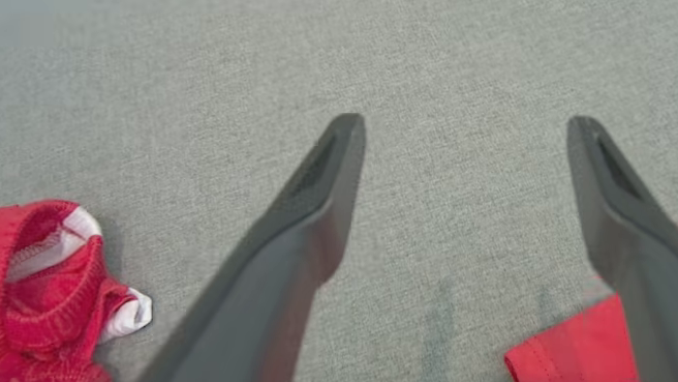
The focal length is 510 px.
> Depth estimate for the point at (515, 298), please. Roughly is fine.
25 cm
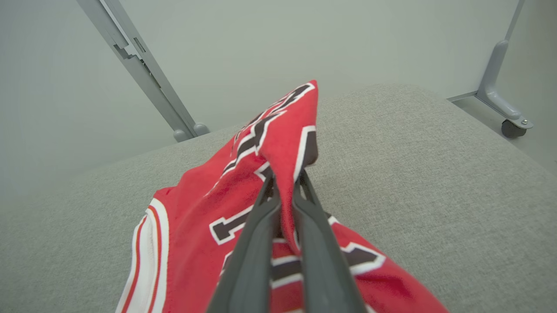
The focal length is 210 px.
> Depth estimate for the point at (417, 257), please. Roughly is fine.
17 cm
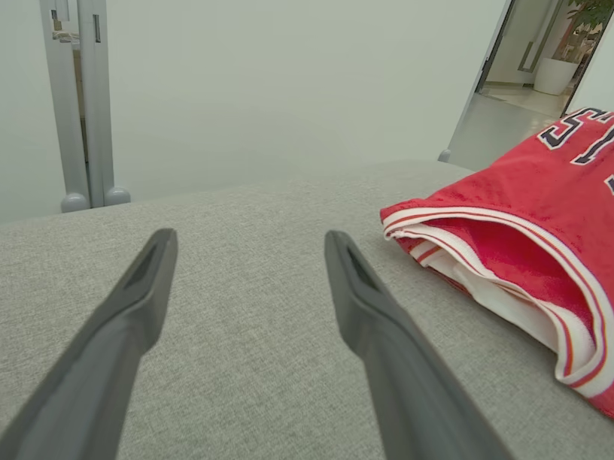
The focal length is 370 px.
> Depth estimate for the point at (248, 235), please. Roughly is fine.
30 cm
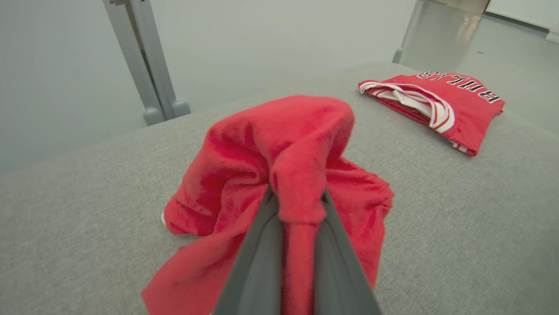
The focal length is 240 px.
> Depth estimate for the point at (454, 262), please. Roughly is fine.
20 cm
